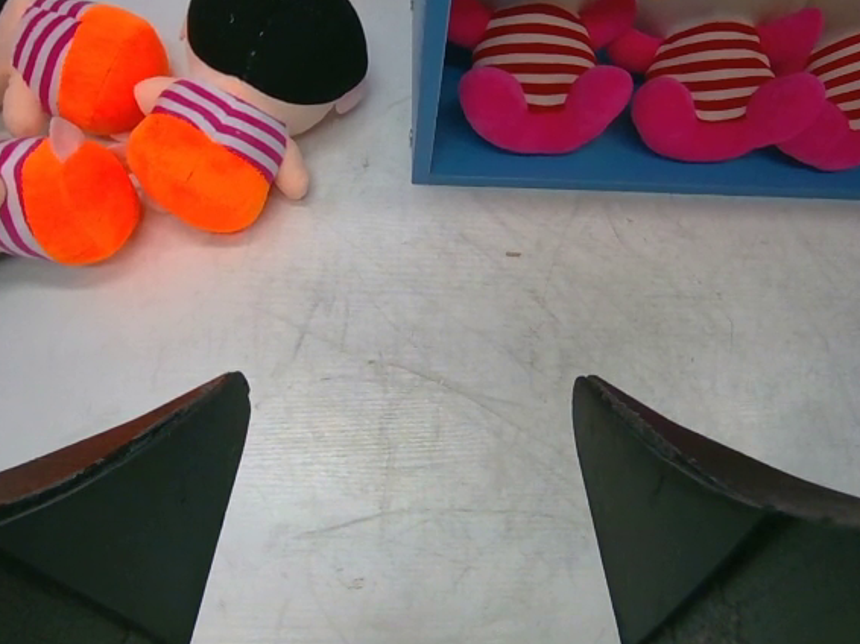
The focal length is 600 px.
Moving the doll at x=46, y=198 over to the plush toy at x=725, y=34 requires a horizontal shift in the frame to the right.
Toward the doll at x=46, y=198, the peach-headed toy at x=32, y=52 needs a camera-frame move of 39 millimetres right, 100 millimetres down and 46 millimetres back.
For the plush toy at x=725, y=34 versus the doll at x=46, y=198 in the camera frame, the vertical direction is up.
